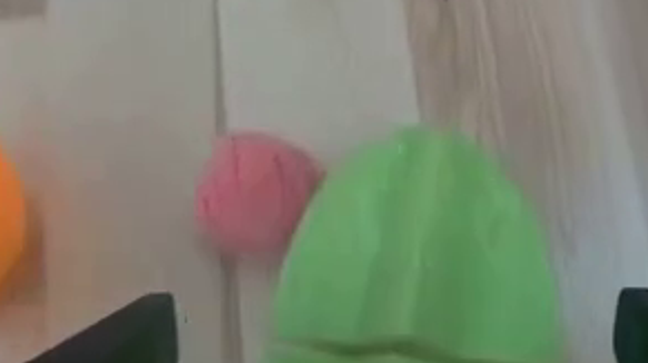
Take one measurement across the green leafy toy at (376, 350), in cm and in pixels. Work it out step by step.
Actual size ≈ 4.7 cm
Edges: (268, 350), (562, 350)
Apparent size = 562 - 268 = 294 px
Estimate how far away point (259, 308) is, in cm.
15.2
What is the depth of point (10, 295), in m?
0.16
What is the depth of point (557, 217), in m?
0.15
